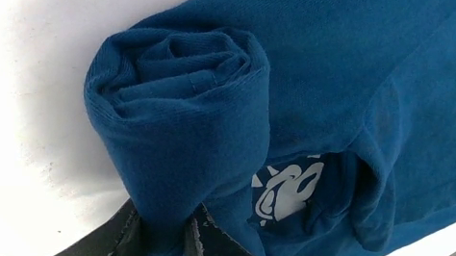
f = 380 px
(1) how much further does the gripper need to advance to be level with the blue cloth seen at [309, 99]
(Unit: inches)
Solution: 1.4 inches
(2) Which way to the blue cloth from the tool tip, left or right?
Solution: right
